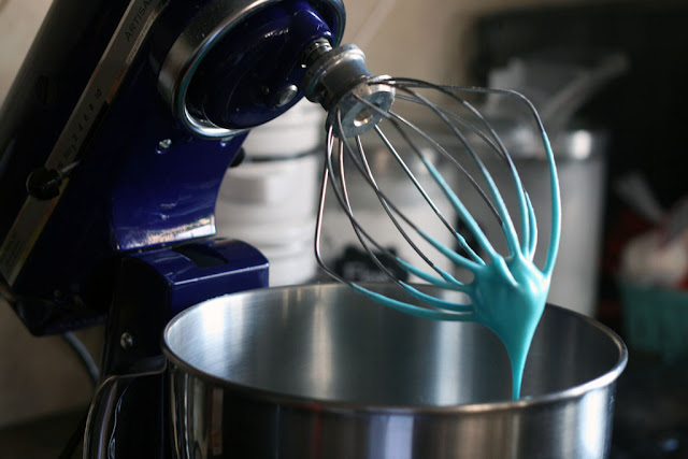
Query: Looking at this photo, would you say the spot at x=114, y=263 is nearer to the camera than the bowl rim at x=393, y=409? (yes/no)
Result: no
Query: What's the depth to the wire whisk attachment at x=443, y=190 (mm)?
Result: 582 millimetres
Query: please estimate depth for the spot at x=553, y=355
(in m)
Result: 0.660 metres
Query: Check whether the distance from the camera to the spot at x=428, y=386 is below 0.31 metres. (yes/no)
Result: no
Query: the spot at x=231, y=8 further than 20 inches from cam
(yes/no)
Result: yes
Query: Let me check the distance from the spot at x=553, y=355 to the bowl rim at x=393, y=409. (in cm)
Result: 17.1 centimetres
